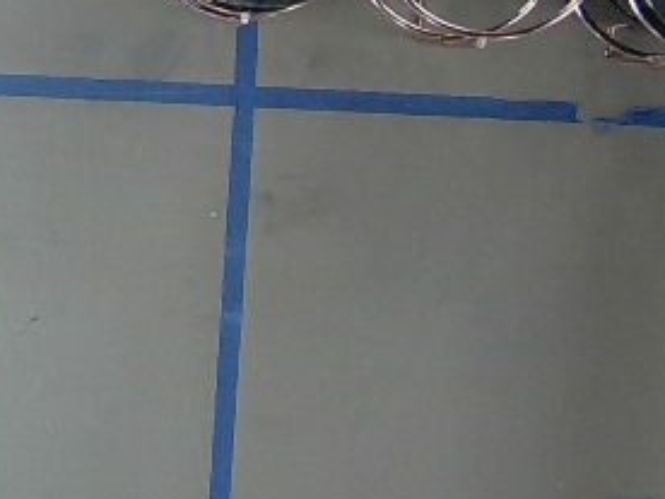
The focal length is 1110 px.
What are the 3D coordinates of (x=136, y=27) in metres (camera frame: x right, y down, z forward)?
(-0.090, -0.102, 0.501)

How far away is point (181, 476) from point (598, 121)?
0.26m

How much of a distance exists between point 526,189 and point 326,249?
0.10 meters

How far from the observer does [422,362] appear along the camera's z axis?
54.6 centimetres

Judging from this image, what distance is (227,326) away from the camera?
53.1 cm

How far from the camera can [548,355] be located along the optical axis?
554mm

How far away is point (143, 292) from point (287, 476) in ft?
0.37

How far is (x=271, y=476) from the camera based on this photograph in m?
0.55

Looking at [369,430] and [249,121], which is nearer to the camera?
[249,121]

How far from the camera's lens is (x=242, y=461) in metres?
0.54

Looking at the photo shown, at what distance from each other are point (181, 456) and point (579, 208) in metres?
0.22

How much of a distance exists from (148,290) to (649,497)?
25.8 cm

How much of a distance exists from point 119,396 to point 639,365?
0.807 ft

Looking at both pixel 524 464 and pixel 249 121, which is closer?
pixel 249 121

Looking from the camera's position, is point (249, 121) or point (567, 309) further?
point (567, 309)

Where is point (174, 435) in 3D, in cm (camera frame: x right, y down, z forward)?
(-7.5, 8.8, 53.8)

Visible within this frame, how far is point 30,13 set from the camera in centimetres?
49.3

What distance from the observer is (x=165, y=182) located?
0.52m

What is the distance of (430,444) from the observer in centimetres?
55.4

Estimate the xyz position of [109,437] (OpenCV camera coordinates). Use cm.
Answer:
(-10.6, 8.9, 53.4)

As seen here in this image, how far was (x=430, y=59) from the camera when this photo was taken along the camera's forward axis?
521 mm
